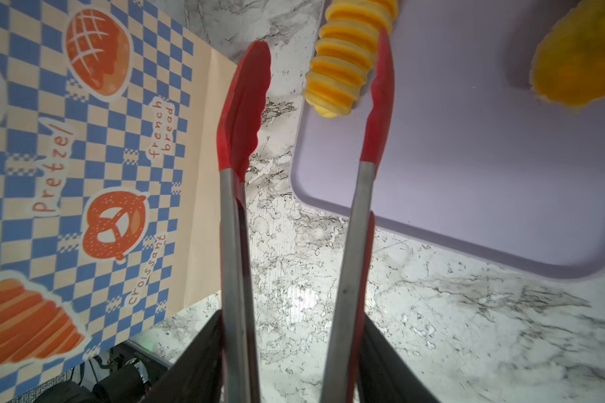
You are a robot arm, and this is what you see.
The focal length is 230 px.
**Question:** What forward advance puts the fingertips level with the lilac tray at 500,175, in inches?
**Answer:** 4.8 in

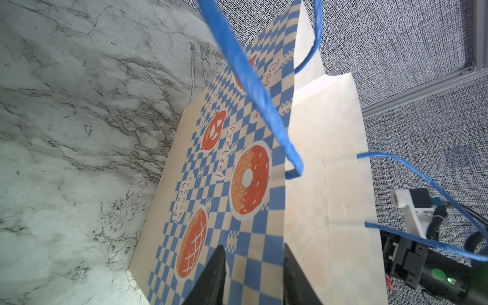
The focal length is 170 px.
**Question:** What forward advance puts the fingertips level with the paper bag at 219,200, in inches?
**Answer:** 1.6 in

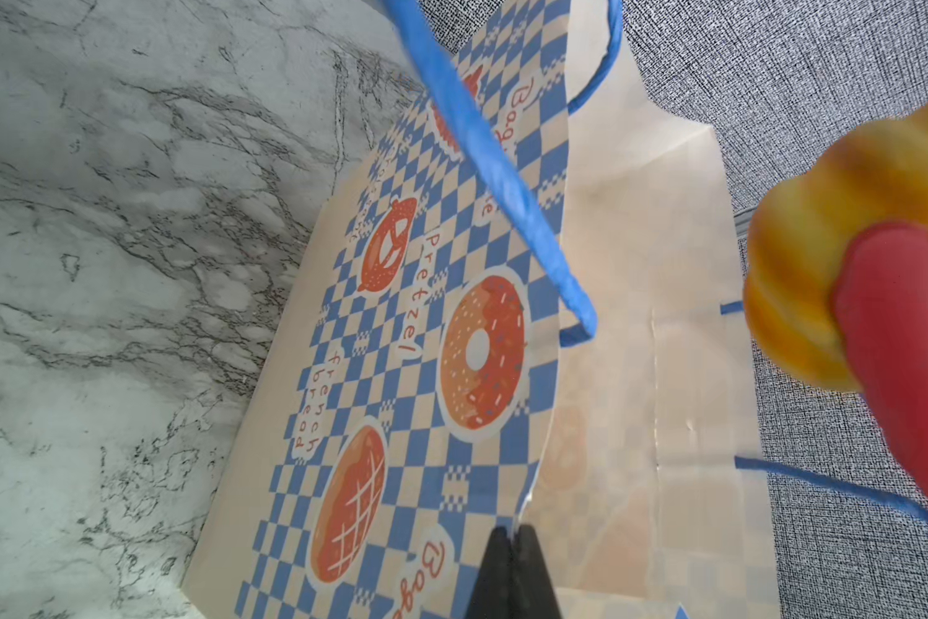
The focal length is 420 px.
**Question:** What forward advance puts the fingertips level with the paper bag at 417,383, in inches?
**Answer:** 1.8 in

